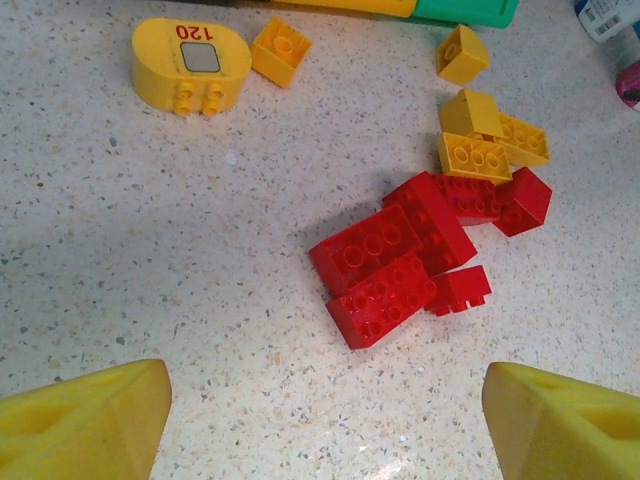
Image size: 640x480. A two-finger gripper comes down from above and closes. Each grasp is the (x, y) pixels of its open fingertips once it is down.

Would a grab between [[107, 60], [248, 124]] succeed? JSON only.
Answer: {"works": true}

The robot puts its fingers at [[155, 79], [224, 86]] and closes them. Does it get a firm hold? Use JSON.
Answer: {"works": false, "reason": "too_narrow"}

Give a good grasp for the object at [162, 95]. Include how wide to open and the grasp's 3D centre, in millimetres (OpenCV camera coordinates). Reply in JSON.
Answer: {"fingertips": [[107, 74], [260, 81]], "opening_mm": 88, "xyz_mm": [-77, -96, 231]}

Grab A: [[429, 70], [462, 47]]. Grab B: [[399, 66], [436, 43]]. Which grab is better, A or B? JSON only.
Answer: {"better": "A", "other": "finger_hits_object"}

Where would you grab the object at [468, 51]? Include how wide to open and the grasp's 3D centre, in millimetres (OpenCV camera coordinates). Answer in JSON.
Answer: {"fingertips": [[431, 36], [479, 89]], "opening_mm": 64, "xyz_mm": [121, -158, 346]}

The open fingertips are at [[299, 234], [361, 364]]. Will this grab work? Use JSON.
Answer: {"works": false, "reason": "off_balance"}

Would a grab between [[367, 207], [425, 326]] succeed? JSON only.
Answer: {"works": true}

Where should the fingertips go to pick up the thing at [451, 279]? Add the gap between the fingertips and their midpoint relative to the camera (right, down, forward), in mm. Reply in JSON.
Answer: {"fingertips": [[359, 202], [416, 330]], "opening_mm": 89, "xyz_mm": [43, 16, 249]}

